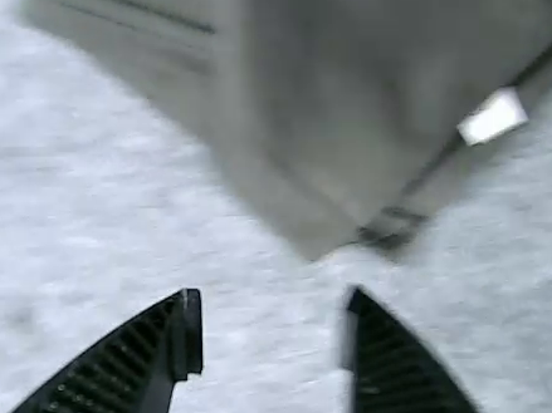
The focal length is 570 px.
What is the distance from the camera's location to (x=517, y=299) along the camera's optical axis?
195mm

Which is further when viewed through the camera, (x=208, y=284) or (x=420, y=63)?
(x=208, y=284)

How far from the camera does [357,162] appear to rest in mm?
194

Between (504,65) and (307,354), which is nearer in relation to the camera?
(504,65)

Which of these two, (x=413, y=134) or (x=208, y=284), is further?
(x=208, y=284)

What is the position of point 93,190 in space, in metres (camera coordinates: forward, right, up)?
(0.230, -0.075, 0.007)

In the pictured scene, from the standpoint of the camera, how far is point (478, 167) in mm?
185

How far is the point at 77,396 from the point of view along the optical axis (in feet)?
0.30

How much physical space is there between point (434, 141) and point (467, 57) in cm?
2.6

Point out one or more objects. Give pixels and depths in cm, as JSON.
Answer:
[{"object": "olive shirt", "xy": [364, 58], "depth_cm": 18.3}]

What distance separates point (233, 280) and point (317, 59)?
88 millimetres

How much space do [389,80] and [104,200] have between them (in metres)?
0.12

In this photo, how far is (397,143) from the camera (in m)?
0.19

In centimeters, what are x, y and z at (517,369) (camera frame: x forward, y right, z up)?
(20.3, 8.2, -5.6)

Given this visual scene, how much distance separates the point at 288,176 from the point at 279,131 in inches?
0.64

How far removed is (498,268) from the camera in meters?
0.19

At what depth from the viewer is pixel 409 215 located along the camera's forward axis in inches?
7.68

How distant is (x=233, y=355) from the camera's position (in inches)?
9.12
